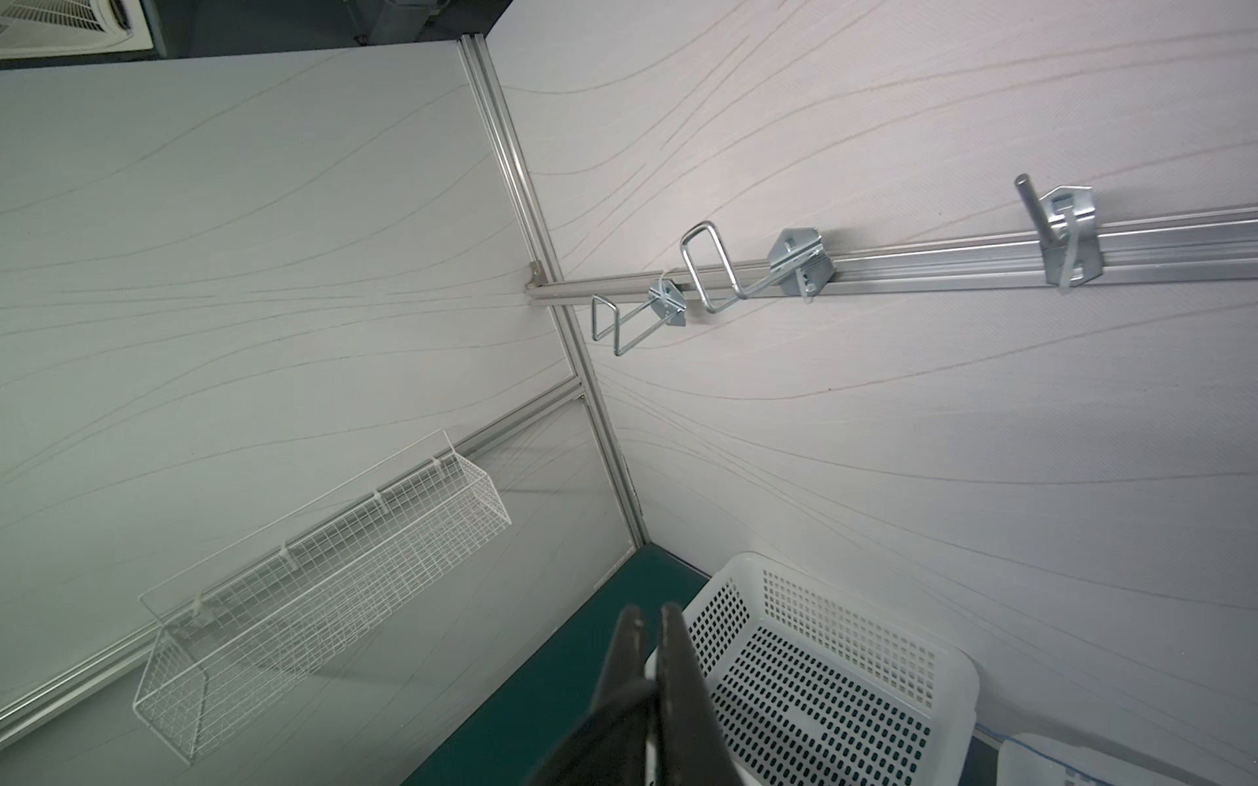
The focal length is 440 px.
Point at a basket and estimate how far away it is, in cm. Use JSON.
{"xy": [220, 617], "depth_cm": 54.4}
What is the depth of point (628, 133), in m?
0.541
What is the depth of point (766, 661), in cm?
68.7
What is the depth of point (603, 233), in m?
0.656
